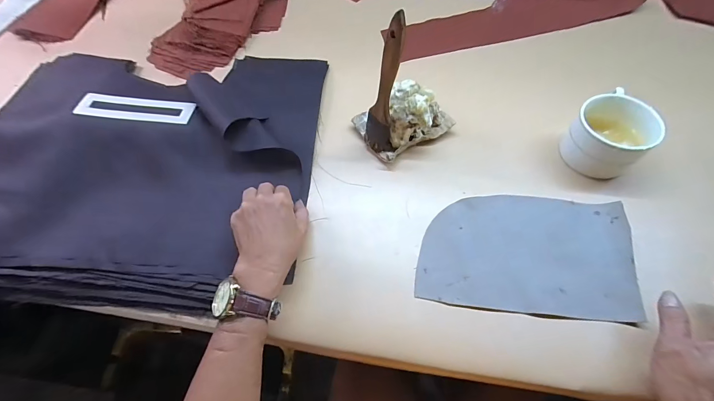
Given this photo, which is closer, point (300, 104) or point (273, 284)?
point (273, 284)

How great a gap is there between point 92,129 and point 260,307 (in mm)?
352

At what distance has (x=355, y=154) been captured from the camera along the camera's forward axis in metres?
0.457

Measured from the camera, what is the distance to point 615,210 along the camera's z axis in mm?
372

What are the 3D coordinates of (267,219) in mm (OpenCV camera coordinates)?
(-90, 19, 328)

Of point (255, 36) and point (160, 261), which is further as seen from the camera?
point (255, 36)

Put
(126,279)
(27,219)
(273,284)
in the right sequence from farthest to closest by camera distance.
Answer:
(27,219)
(126,279)
(273,284)

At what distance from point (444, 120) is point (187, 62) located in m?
0.457

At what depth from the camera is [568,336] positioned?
34.8 cm

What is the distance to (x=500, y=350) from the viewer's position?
1.233 feet

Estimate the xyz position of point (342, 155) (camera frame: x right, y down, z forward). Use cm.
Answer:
(-2.0, -6.3, 45.5)

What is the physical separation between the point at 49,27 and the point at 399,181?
0.765 meters

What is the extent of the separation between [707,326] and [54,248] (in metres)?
0.703

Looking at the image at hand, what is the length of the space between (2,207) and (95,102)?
6.81 inches

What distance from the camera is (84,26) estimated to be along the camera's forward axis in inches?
25.65

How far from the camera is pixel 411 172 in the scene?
43.7 cm

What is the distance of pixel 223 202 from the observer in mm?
404

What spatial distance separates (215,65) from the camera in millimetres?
564

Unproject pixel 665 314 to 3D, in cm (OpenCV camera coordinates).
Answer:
(27.3, 10.1, 28.9)

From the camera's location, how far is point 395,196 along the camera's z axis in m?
0.419

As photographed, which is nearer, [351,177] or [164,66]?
[351,177]

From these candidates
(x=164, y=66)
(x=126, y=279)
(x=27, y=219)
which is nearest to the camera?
(x=126, y=279)

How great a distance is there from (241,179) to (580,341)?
1.395ft
